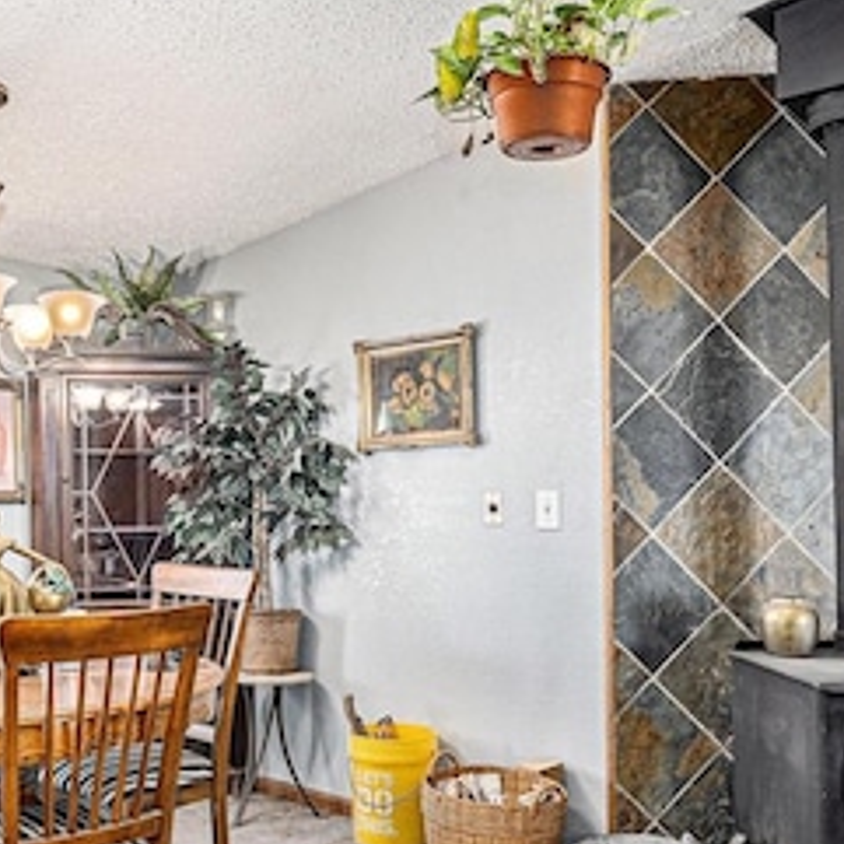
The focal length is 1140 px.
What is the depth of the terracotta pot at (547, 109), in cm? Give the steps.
Edges: (486, 91), (607, 91)
Actual size ≈ 23.3 cm
Apparent size = 607 - 486 = 121 px
Depth = focal length · actual size / apparent size = 1140 · 23.3 / 121 = 219.5 cm
